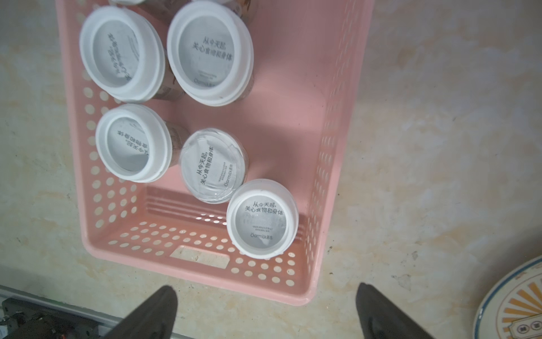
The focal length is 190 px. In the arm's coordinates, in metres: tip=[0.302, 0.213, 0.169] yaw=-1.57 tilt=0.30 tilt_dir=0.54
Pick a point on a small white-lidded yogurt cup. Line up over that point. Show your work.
Small white-lidded yogurt cup: at (262, 214)
Going straight down, the gripper lands at: (282, 219)
Error right in the image ≈ -0.019 m
Error up in the image ≈ 0.003 m
Image right, in the arm's axes = (cos(yaw), sin(yaw)) = (cos(-1.57), sin(-1.57)) = (0.001, -1.000)
Image up, in the arm's axes = (-sin(yaw), cos(yaw)) = (1.000, 0.001)
Move = error right × image right + error up × image up = -0.019 × (0.001, -1.000) + 0.003 × (1.000, 0.001) = (0.003, 0.019) m
Target = tip + move = (0.302, 0.213) + (0.003, 0.019) = (0.305, 0.232) m
Length of the move = √(0.003² + 0.019²) = 0.019 m
Lined up already (within 0.02 m)? 0.019 < 0.02, so yes
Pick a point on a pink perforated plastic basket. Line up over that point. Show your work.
Pink perforated plastic basket: at (288, 124)
Going straight down, the gripper lands at: (282, 219)
Error right in the image ≈ -0.001 m
Error up in the image ≈ 0.083 m
Image right, in the arm's axes = (cos(yaw), sin(yaw)) = (cos(-1.57), sin(-1.57)) = (0.001, -1.000)
Image up, in the arm's axes = (-sin(yaw), cos(yaw)) = (1.000, 0.001)
Move = error right × image right + error up × image up = -0.001 × (0.001, -1.000) + 0.083 × (1.000, 0.001) = (0.083, 0.001) m
Target = tip + move = (0.302, 0.213) + (0.083, 0.001) = (0.385, 0.214) m
Length of the move = √(0.083² + 0.001²) = 0.083 m
Lined up already (within 0.02 m)? 0.083 ≥ 0.02, so no
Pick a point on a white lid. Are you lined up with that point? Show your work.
White lid: at (207, 32)
Going straight down, the gripper lands at: (282, 219)
Error right in the image ≈ -0.062 m
Error up in the image ≈ 0.144 m
Image right, in the arm's axes = (cos(yaw), sin(yaw)) = (cos(-1.57), sin(-1.57)) = (0.001, -1.000)
Image up, in the arm's axes = (-sin(yaw), cos(yaw)) = (1.000, 0.001)
Move = error right × image right + error up × image up = -0.062 × (0.001, -1.000) + 0.144 × (1.000, 0.001) = (0.144, 0.062) m
Target = tip + move = (0.302, 0.213) + (0.144, 0.062) = (0.446, 0.275) m
Length of the move = √(0.144² + 0.062²) = 0.157 m
Lined up (within 0.02 m)? 0.157 ≥ 0.02, so no
